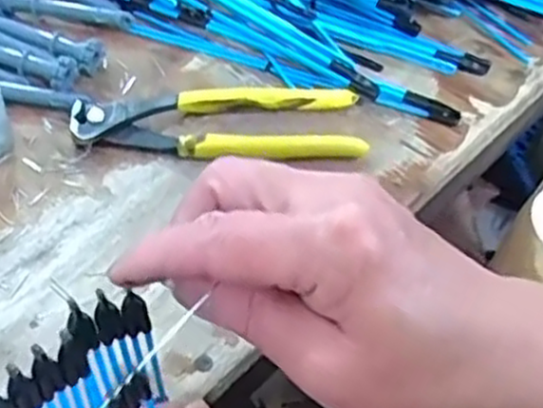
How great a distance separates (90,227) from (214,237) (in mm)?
205

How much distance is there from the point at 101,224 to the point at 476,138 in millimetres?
222

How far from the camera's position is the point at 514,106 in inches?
18.57

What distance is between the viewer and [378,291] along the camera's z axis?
203mm

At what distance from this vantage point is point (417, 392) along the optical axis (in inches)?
8.25

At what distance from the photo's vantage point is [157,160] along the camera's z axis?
0.427 meters

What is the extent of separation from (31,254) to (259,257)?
8.42 inches

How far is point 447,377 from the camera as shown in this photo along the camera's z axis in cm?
20.8

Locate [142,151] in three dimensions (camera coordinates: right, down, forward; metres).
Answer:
(-0.073, -0.030, 0.429)

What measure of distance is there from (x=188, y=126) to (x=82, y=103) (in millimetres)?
64

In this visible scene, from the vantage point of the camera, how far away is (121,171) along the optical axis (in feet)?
1.382

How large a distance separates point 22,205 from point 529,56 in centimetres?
32.8

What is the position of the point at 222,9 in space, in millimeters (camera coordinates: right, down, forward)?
(-31, -124, 484)

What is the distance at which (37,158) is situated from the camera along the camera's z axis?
1.390 feet

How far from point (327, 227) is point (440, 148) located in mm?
256

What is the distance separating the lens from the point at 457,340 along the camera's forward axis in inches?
8.21

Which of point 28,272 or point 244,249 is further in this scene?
point 28,272

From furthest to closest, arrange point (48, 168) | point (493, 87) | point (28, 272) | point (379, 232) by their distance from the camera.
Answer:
point (493, 87) > point (48, 168) > point (28, 272) > point (379, 232)

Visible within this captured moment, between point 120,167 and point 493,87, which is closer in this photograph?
point 120,167

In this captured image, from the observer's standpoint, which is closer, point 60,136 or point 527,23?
point 60,136

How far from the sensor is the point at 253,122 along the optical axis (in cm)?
45.2

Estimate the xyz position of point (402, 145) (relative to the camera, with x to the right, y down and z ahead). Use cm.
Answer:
(7.5, -3.4, 44.4)

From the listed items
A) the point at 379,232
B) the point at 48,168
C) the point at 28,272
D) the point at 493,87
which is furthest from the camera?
the point at 493,87
